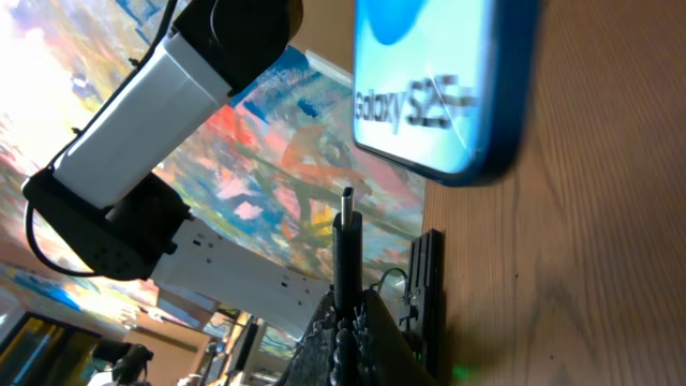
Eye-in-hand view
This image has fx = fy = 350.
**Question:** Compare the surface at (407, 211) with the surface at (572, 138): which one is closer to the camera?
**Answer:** The surface at (572, 138), I think.

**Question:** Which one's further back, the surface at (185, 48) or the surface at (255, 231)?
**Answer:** The more distant is the surface at (255, 231).

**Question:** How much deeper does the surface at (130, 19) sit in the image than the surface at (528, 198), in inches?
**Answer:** Roughly 16.8 in.

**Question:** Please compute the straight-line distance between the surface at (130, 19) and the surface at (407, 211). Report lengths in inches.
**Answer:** I'd say 37.7 in.

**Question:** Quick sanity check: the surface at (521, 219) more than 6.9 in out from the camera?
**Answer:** Yep

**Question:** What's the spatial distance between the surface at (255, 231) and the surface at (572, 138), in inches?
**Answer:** It's about 52.3 in.

